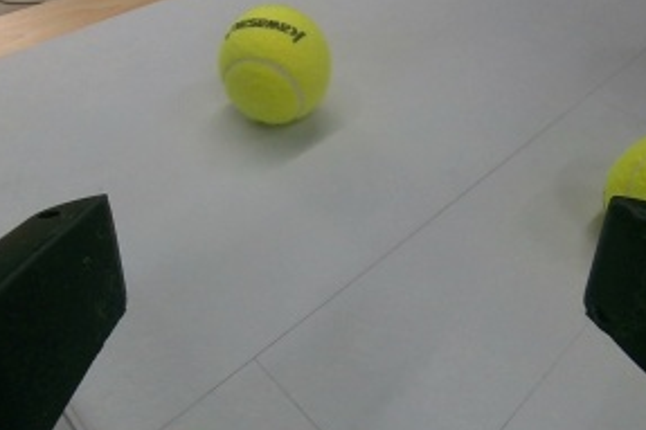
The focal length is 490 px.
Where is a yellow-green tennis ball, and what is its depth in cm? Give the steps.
Pixel: (275, 55)
Edge pixels: (219, 64), (329, 64)
Apparent span = 329 - 219 = 110 px
Physical span ~ 6.2 cm
Depth = focal length * physical span / apparent span = 490 * 6.2 / 110 = 27.6 cm
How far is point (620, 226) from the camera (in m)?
0.08
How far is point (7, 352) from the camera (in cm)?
6.3
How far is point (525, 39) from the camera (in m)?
0.39
